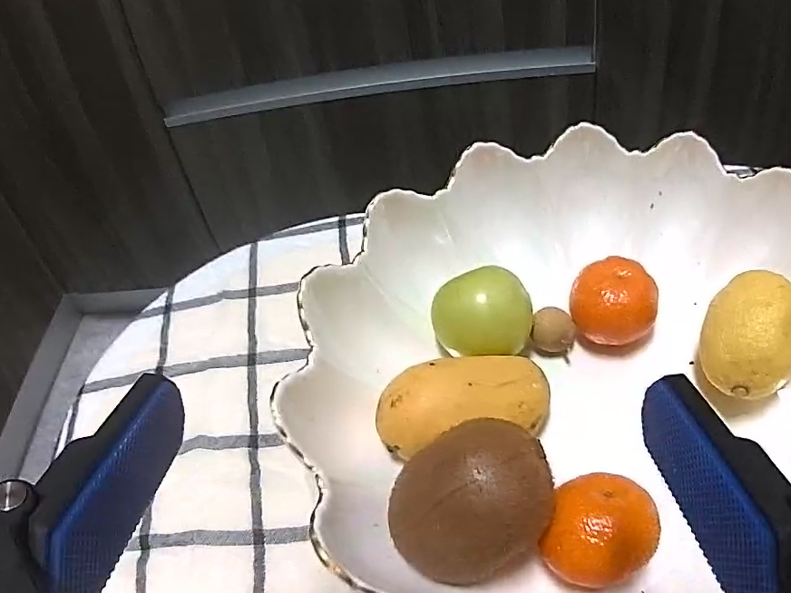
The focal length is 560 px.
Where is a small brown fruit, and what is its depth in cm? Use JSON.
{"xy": [551, 329], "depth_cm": 26.2}
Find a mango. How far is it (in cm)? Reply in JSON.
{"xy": [463, 403], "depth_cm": 21.8}
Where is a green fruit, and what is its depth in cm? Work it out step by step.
Pixel: (482, 311)
Edges: (430, 312), (531, 309)
Span in pixels = √((531 − 430)² + (312 − 309)²) = 101 px
Actual span ≈ 4.8 cm
Distance = focal length × actual span / span in pixels = 560 × 4.8 / 101 = 26.6 cm
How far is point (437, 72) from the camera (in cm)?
68.6
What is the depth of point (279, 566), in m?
0.209
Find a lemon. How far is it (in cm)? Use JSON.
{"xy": [755, 334], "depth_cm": 20.5}
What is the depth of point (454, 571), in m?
0.165
